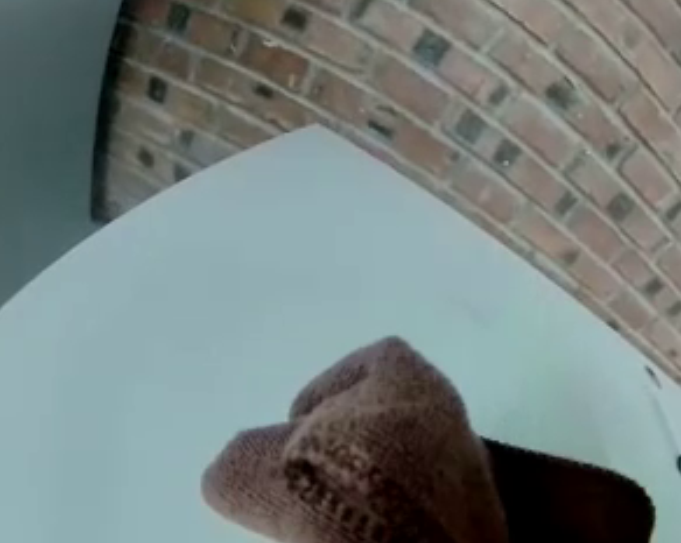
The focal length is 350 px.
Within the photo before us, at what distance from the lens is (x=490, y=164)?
1.632 feet

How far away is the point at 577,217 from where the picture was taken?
48.4 centimetres

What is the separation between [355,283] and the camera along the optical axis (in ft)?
1.02

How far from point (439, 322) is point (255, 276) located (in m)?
0.16

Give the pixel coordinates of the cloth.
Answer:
(378, 469)

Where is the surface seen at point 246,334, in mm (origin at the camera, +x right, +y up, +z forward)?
(-59, -37, 227)

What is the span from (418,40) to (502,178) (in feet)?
0.74

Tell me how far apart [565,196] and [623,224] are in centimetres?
11.5

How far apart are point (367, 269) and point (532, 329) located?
0.742 feet

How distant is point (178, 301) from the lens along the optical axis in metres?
0.23

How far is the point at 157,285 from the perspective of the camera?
0.23m

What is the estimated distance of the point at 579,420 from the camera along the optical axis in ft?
0.95

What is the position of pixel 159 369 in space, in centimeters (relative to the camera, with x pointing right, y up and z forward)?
(-9.8, -4.7, 18.8)

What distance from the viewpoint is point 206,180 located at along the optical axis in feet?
1.08

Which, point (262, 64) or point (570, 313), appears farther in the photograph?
point (262, 64)

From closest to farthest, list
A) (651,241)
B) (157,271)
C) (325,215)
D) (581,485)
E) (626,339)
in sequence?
(581,485), (157,271), (325,215), (651,241), (626,339)

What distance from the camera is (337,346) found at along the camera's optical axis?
0.25 meters

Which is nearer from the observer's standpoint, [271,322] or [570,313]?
[271,322]
